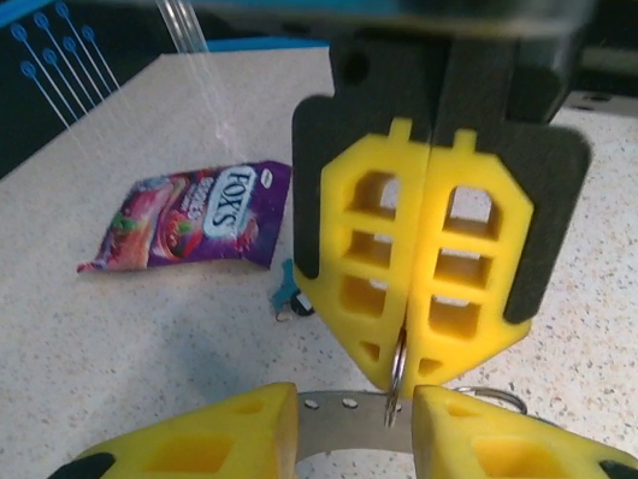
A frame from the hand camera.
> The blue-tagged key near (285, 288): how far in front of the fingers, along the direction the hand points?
22.9 centimeters
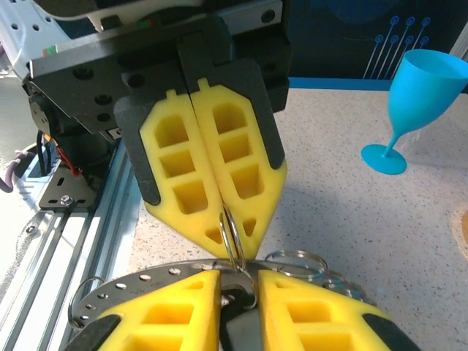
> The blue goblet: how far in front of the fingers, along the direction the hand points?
30.1 centimeters
